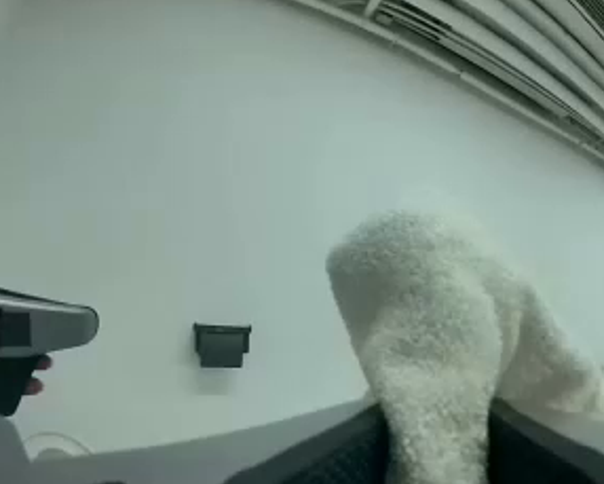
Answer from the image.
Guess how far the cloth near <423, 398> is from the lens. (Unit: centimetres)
8.6
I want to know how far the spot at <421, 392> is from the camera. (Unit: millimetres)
87
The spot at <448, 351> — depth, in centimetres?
8.8
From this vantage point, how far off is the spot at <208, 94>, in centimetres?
124.3
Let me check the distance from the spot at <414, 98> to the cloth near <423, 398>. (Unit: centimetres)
168.7
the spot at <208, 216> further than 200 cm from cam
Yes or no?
No
